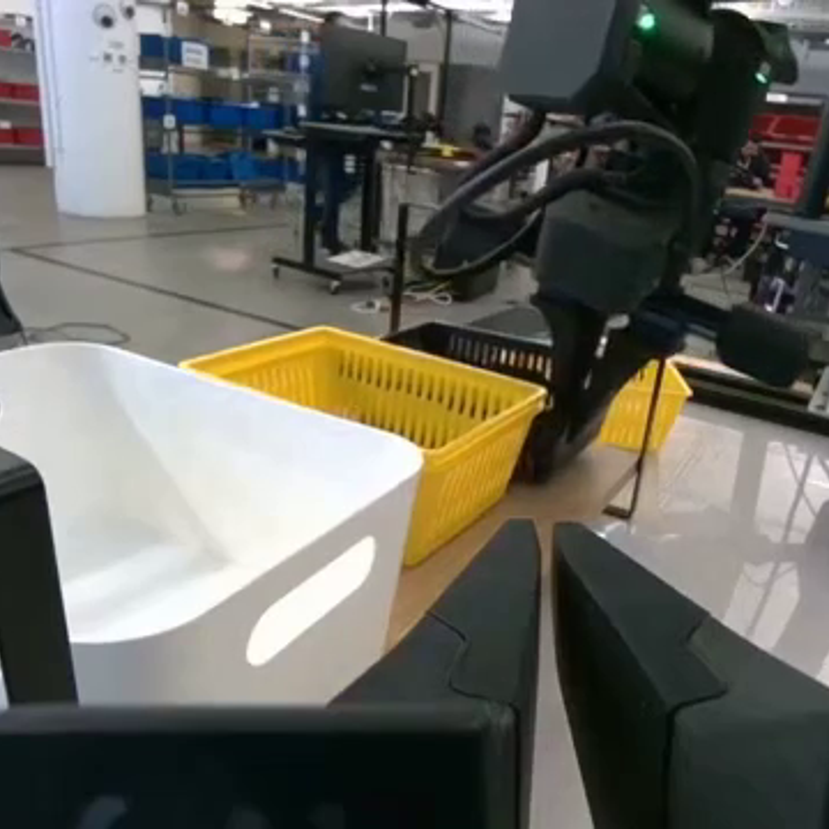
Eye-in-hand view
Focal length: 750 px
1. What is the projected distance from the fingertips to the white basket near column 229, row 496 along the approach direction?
It's 21.1 cm.
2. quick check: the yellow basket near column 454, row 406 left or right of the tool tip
Looks like left.
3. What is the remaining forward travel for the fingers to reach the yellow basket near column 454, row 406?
Approximately 36.0 cm.
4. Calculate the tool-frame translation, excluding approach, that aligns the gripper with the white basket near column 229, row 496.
Aligning the claw with the white basket near column 229, row 496 in the tool frame takes 12.5 cm left and 9.2 cm down.
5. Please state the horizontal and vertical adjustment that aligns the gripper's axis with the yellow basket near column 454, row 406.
It's 2.7 cm left and 10.0 cm down in the gripper's frame.
